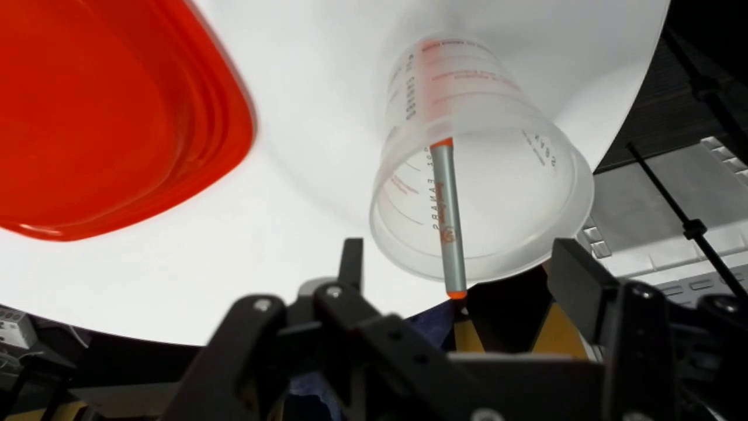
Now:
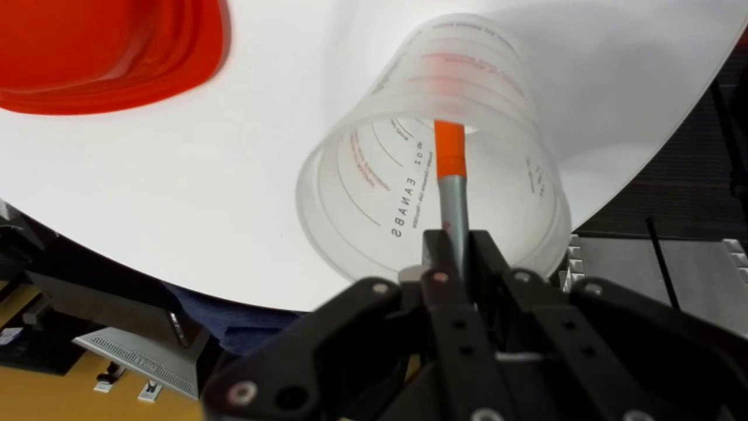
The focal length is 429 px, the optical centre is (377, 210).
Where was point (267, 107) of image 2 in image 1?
[299, 164]
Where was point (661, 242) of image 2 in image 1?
[647, 161]
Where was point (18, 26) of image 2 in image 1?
[69, 167]
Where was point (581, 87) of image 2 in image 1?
[560, 65]
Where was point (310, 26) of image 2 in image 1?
[323, 88]
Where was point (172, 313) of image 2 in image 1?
hidden
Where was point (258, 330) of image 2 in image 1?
hidden
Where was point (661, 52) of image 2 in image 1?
[616, 19]
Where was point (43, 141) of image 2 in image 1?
[99, 257]
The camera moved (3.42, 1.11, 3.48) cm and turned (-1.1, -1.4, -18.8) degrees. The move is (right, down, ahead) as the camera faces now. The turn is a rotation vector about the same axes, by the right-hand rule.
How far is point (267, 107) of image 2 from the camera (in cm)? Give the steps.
Same point in image 1: (299, 164)
Lens distortion: small
Corrected for the turn = (299, 164) rotated by (1.1, 1.4, 18.8) degrees = (330, 135)
Parallax in x = 330 − 267 = 63 px
Pixels from centre = 330 − 377 = -47 px
Depth = (focal length × move right − pixels from centre × move ahead) ÷ parallax = (429 × 3.42 − (-47) × 3.48) ÷ 63 = (1467.18 − (-163.56)) ÷ 63 = 1630.74 ÷ 63 = 25.9 cm
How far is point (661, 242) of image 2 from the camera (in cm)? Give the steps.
Same point in image 1: (647, 161)
Lens distortion: small
Corrected for the turn = (647, 161) rotated by (1.1, 1.4, 18.8) degrees = (665, 245)
Parallax in x = 665 − 661 = 4 px, too small to triangulate
Depth by eye ≈ 113.8 cm
